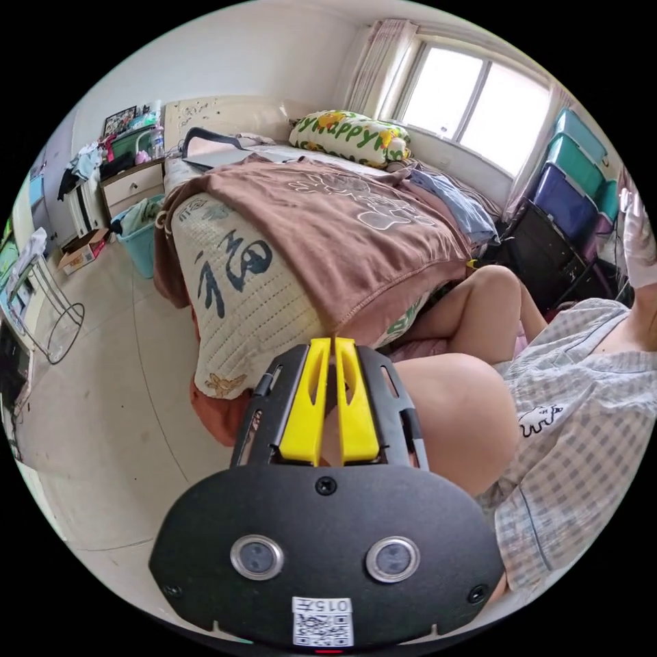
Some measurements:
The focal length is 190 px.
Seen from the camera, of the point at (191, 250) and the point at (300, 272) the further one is the point at (191, 250).
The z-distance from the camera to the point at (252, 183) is 0.300 m.
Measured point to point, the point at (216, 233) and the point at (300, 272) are 0.149 m apart.
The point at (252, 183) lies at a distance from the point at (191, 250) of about 0.208 m.
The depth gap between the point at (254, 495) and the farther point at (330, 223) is 0.192 m.
